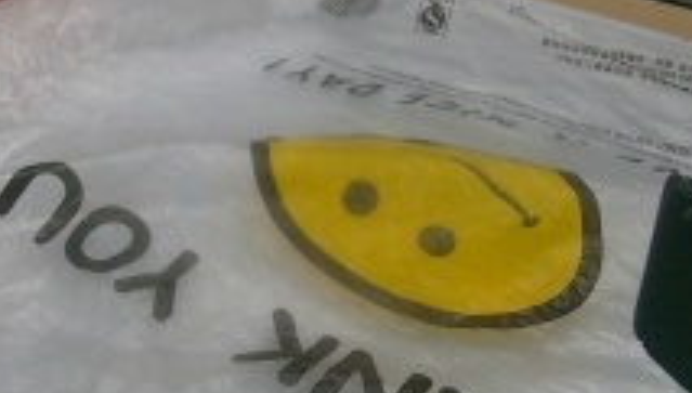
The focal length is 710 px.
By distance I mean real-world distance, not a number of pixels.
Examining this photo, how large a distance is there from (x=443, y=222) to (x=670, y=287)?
149 millimetres

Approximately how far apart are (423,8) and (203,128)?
0.430ft

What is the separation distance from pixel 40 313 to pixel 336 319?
0.294ft

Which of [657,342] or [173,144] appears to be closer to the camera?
[657,342]

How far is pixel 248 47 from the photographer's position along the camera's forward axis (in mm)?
344

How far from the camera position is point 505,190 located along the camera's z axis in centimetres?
25.0

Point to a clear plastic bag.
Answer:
[196, 79]

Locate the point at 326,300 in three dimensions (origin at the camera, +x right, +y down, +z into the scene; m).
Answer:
(-0.007, 0.032, 0.220)

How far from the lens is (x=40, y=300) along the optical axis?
0.684 feet

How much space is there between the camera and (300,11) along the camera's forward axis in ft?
1.241

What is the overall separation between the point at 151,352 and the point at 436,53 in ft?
0.680

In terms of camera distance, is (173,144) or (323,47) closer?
(173,144)

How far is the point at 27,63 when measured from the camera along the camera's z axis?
317 mm

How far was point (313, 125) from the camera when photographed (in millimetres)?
295

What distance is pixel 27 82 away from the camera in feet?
0.996

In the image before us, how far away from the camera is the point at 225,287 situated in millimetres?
220

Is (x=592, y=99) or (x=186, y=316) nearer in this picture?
(x=186, y=316)

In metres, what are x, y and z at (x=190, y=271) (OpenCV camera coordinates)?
(-0.051, 0.024, 0.224)
